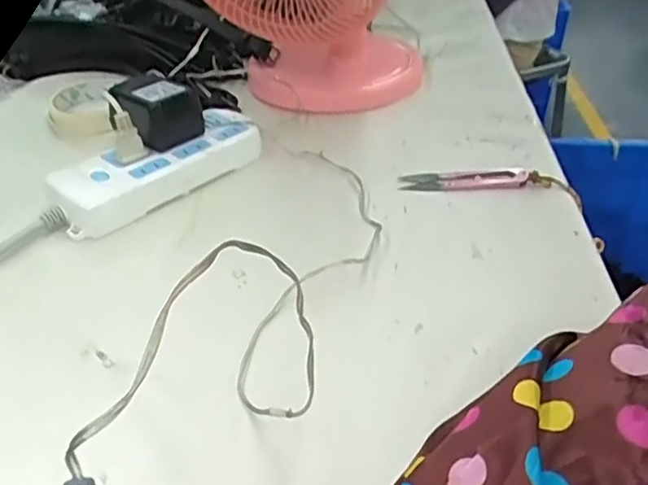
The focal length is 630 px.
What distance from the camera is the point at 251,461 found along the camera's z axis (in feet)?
1.031

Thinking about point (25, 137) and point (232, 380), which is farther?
point (25, 137)

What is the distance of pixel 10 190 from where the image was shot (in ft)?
1.929

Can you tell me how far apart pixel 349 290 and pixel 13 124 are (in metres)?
0.412

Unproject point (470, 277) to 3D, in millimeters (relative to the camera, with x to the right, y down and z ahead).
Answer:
(103, 24, 437)

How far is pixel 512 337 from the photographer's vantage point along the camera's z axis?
374mm

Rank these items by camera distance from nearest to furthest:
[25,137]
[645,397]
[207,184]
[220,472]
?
[645,397] → [220,472] → [207,184] → [25,137]

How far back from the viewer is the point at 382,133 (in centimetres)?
64.0

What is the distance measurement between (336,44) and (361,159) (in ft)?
0.587

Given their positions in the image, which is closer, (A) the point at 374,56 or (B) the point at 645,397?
(B) the point at 645,397

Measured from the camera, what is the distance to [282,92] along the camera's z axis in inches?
25.92

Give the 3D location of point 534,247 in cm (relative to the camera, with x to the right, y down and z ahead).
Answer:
(15.3, 0.4, 45.4)

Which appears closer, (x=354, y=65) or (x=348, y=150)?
(x=348, y=150)

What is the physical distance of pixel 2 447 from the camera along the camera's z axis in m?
0.325

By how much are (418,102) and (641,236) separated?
745 mm

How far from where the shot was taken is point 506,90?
0.641m

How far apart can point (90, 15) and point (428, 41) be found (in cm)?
42.9

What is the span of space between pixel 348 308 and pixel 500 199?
17.5 centimetres

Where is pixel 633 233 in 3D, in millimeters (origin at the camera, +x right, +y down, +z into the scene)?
(592, -18, 1196)

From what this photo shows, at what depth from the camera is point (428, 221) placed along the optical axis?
1.566ft

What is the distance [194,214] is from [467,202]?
22.1cm

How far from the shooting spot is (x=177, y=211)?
0.508 metres

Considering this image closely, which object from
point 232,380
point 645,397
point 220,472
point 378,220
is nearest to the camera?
point 645,397
